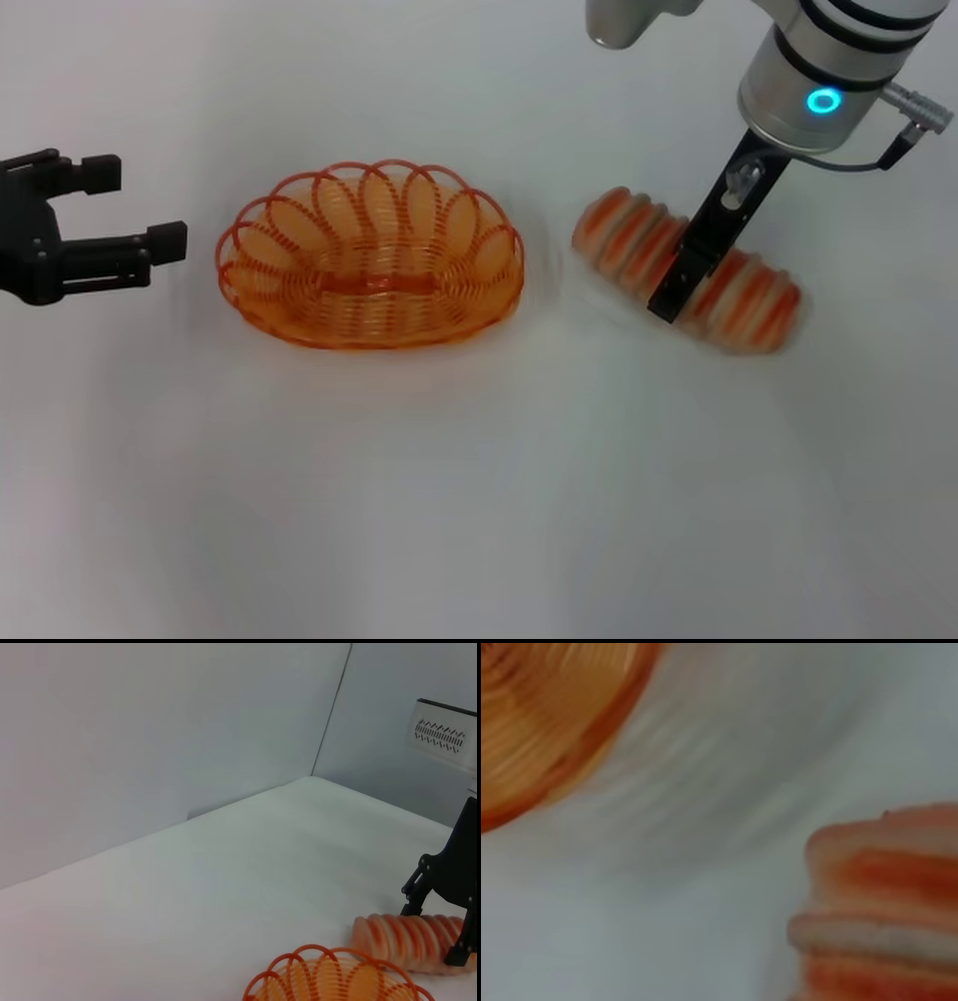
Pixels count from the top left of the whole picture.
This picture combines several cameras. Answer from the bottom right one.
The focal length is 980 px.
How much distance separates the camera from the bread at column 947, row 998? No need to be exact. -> 0.17 m
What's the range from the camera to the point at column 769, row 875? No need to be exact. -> 0.20 m
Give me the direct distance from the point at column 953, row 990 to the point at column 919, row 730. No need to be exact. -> 0.06 m
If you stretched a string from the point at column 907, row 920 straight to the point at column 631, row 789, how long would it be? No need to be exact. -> 0.07 m
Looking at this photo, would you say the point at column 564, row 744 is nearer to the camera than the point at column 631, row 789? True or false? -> True
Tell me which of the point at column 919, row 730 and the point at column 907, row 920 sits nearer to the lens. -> The point at column 907, row 920
